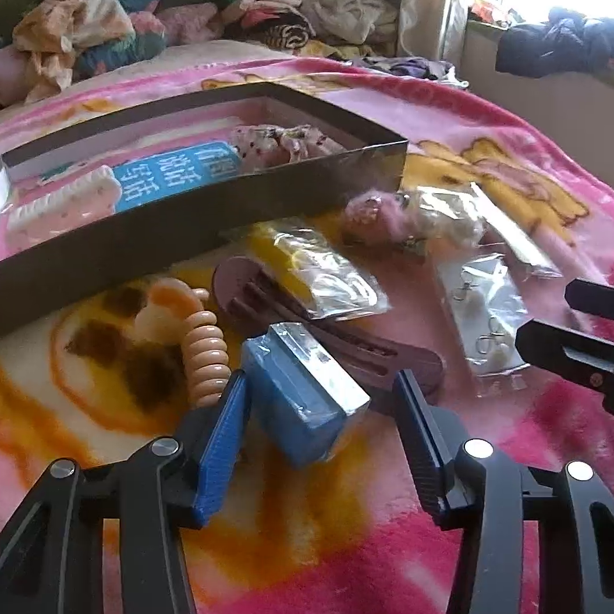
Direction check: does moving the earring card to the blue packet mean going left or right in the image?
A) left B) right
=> A)
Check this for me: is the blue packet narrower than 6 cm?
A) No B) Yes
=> B)
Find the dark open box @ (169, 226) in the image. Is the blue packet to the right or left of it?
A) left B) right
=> B)
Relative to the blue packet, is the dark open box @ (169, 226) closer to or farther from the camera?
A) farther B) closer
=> A)
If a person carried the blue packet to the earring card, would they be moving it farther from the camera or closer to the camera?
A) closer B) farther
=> B)
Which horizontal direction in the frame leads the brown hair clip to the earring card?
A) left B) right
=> B)
